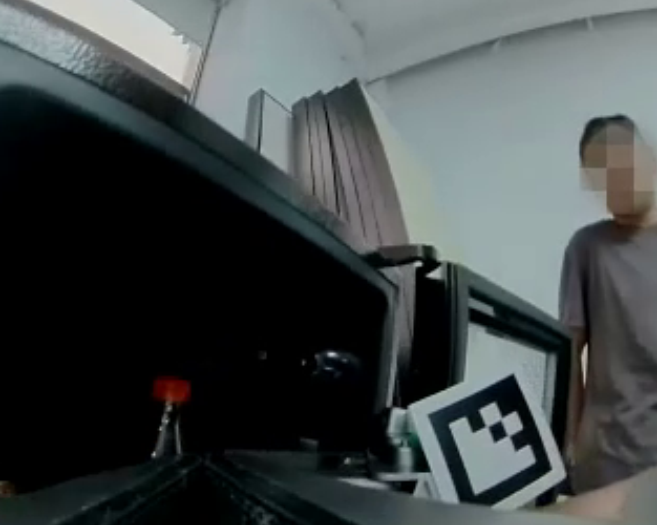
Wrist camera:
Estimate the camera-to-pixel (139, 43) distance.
Pixel (139, 43) sits about 98.5 centimetres away.
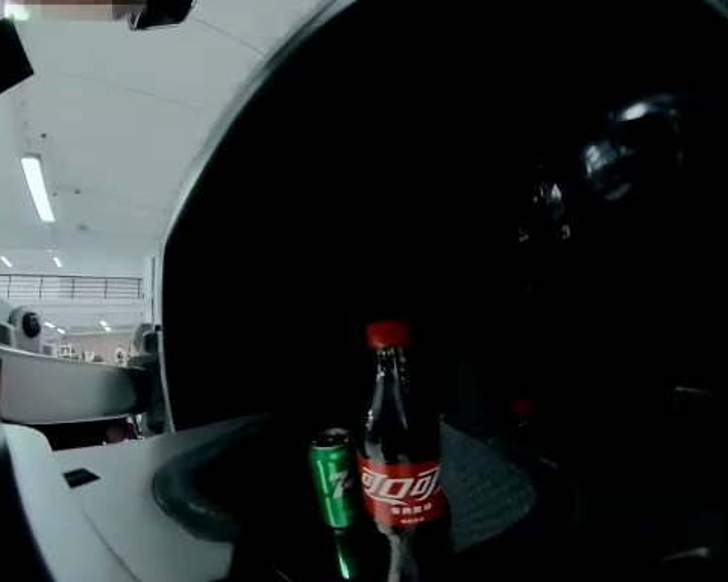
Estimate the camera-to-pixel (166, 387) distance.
Pixel (166, 387) sits about 15.1 centimetres away.
